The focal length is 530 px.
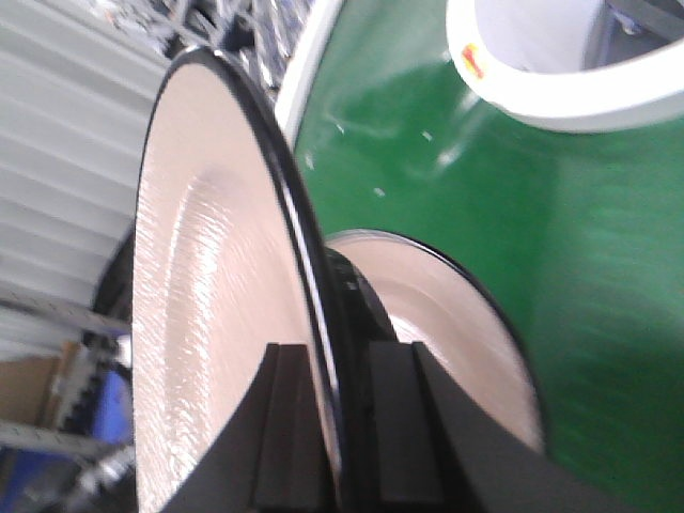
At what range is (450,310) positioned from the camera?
28.3 centimetres

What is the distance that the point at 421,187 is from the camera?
24.56 inches

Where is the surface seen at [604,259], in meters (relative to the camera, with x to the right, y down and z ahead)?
(0.193, 0.014, 0.388)

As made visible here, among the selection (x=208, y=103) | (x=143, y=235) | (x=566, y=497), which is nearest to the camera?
(x=566, y=497)

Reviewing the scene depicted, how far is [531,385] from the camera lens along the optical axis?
0.250 m

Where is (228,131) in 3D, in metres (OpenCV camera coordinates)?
(-0.035, -0.034, 0.166)

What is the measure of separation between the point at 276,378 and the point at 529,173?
42.5cm

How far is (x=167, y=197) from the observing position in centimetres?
23.1

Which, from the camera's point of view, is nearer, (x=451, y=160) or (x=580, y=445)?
(x=580, y=445)

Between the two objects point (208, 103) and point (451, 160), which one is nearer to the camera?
point (208, 103)

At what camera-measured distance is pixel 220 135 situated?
17.3 cm

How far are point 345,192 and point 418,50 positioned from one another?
221mm

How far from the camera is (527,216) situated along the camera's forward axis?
46.3cm

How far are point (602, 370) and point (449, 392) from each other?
0.310 meters

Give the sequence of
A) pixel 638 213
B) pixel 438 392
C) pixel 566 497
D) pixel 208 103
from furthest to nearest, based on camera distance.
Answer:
pixel 638 213 → pixel 208 103 → pixel 438 392 → pixel 566 497

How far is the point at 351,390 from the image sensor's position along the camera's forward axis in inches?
3.75

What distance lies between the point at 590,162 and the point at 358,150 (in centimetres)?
40.3

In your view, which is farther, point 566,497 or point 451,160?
point 451,160

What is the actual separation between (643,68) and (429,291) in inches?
9.12

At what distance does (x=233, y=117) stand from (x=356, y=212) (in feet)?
1.923

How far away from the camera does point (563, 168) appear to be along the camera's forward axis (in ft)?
1.465

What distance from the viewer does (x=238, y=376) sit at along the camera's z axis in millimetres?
204

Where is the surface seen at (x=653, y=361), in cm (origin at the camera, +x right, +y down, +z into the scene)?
(19.6, 7.6, 33.2)
